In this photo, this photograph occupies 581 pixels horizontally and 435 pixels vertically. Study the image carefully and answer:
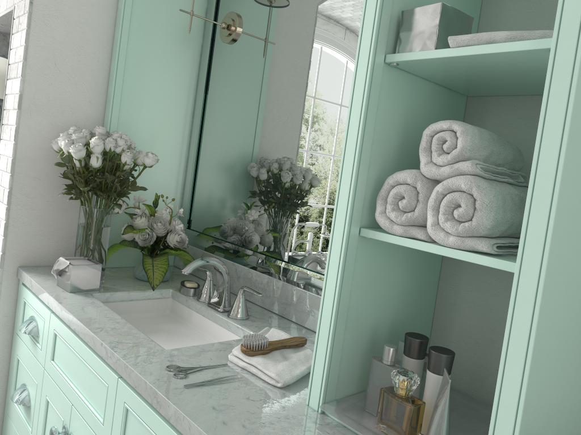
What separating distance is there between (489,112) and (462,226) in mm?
537

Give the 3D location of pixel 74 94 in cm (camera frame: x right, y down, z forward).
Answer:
(-95, -45, 221)

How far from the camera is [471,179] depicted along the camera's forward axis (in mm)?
1012

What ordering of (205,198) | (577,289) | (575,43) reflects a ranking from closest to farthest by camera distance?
(575,43)
(577,289)
(205,198)

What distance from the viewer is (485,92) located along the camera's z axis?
136cm

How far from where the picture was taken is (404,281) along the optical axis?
1.36 metres

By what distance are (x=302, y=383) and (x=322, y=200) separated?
697 mm

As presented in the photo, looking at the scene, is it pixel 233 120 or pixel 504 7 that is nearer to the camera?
pixel 504 7

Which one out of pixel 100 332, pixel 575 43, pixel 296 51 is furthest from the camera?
pixel 296 51

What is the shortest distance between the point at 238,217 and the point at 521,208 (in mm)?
1362

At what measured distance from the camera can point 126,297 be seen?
2008mm

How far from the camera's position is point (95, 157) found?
197 centimetres

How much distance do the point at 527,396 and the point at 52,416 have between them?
1.58m

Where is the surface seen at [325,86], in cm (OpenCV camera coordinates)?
(13, -41, 188)

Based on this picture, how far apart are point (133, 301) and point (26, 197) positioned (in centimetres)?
65

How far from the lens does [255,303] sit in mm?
2075

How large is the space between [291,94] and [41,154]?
1104 mm

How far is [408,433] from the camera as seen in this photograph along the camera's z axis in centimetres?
977

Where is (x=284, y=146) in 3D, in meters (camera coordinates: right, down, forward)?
(-0.02, -0.20, 2.03)

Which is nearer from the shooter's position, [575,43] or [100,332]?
[575,43]

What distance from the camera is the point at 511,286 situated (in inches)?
52.1

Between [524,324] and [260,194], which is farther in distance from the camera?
[260,194]

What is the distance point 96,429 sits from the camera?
4.79 feet
